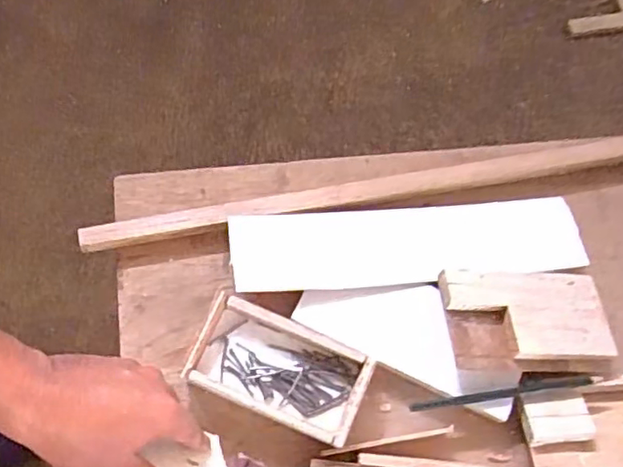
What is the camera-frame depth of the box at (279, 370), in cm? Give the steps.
Opposite edges: (197, 335), (359, 408)
True span across the view ≈ 15.1 cm
Apparent span = sqrt((359 - 197)^2 + (408 - 335)^2) = 178 px
Focal length ≈ 620 px
Distance = focal length * true span / apparent span = 620 * 15.1 / 178 = 52.6 cm
